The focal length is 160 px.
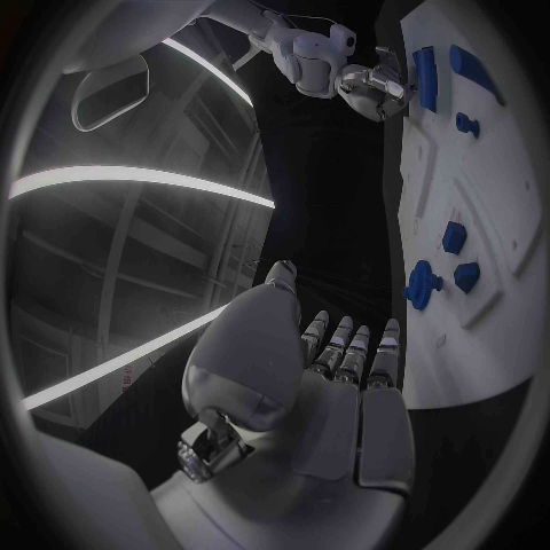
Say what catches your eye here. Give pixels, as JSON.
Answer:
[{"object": "board", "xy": [481, 229]}, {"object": "tall block", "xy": [424, 75]}]

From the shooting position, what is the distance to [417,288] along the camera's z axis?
0.526ft
